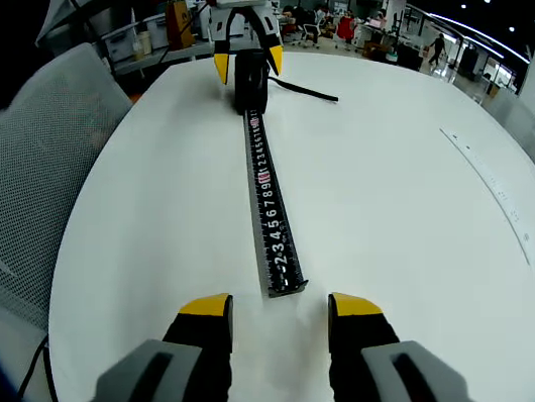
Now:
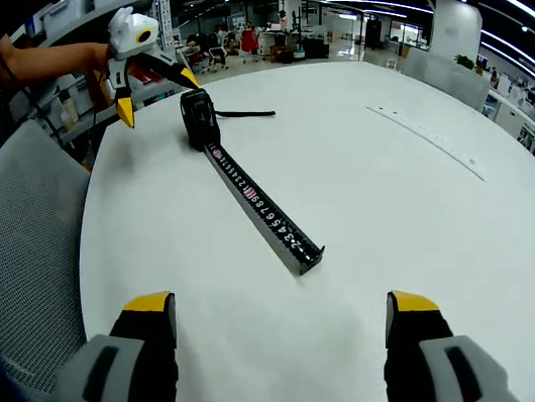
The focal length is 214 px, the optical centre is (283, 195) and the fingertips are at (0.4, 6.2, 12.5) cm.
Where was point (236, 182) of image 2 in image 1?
[257, 159]
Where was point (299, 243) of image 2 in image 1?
[285, 260]
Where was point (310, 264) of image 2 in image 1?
[284, 292]
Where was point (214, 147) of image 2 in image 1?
[255, 115]
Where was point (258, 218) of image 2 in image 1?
[257, 211]
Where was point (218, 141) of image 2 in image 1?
[262, 109]
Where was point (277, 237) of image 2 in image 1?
[264, 243]
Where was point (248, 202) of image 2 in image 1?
[257, 188]
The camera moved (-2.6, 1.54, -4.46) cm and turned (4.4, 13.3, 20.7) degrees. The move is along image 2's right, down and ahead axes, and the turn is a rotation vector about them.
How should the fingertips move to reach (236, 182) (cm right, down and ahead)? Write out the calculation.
Same point in image 1: (257, 159)
Lens distortion: small
Corrected for the turn = (257, 159) rotated by (-4.4, -13.3, -20.7) degrees = (197, 195)
Parallax in x = 197 - 236 = -39 px
Pixels from centre = 197 - 283 = -86 px
Depth = (focal length × move right - pixels from centre × move ahead) / parallax = (214 × (-2.6) - (-86) × (-4.46)) / (-39) = (-556.4 - 383.56) / (-39) = -939.96 / (-39) = 24.1 cm
Right of the camera ≈ -5.4 cm
Down from the camera ≈ -1.6 cm
Offset = (right, down, depth) - fingertips = (-5.4, -1.6, 24.1) - (0.4, 6.2, 12.5) = (-5.8, -7.8, 11.6) cm
Is that point where the fingertips would close? no
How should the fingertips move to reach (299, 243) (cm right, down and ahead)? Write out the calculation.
Same point in image 1: (285, 260)
Lens distortion: small
Corrected for the turn = (285, 260) rotated by (-4.4, -13.3, -20.7) degrees = (262, 283)
Parallax in y = 283 - 243 = 40 px
Pixels from centre = 283 - 195 = 88 px
Depth = (focal length × move down - pixels from centre × move ahead) / parallax = (214 × 1.54 - 88 × (-4.46)) / 40 = (329.56 - (-392.48)) / 40 = 722.04 / 40 = 18.1 cm
Right of the camera = (x - centre x) × depth / focal length = (299 - 283) × 18.1 / 214 = 1.4 cm
Down from the camera = (y - centre y) × depth / focal length = (243 - 195) × 18.1 / 214 = 4.1 cm
Offset = (right, down, depth) - fingertips = (1.4, 4.1, 18.1) - (0.4, 6.2, 12.5) = (1.0, -2.1, 5.6) cm
Is that point where the fingertips would close? no
